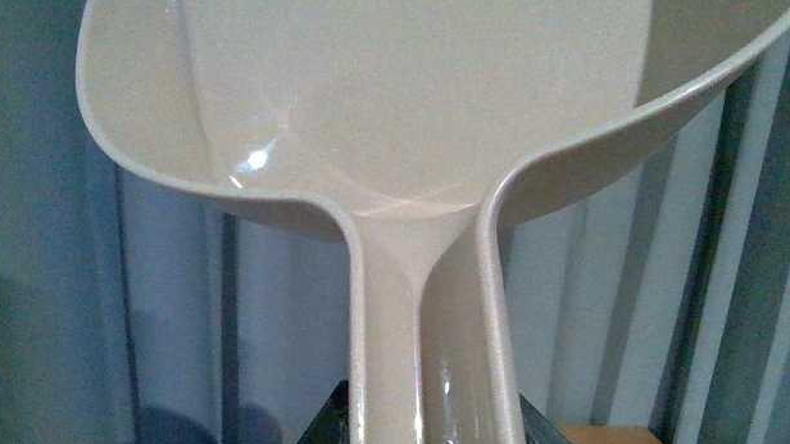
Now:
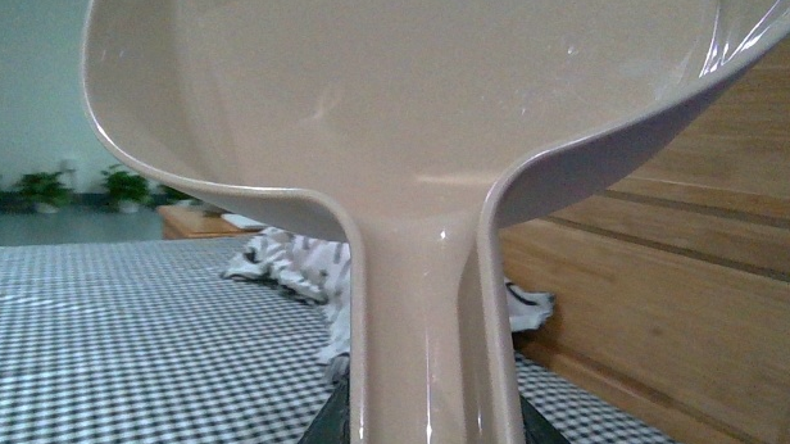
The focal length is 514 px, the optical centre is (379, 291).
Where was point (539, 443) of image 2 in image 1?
on the gripper
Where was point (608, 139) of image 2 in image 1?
on the gripper
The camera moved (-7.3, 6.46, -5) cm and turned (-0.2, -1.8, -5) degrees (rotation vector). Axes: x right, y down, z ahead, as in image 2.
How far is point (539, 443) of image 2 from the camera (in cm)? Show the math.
Same point in image 1: it moves with the camera, so can't triangulate
Depth ≈ 8.1 cm
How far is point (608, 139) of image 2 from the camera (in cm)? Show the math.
Same point in image 1: it moves with the camera, so can't triangulate
Depth ≈ 9.1 cm
